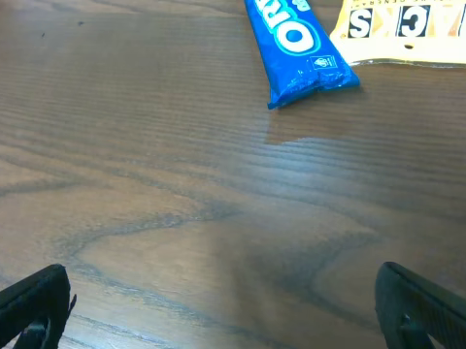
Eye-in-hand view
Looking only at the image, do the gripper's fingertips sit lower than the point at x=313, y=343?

no

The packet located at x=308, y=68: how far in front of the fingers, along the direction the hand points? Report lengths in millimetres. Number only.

131

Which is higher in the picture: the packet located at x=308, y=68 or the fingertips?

the packet located at x=308, y=68

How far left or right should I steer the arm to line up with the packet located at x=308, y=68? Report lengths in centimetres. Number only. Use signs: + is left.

-5.5

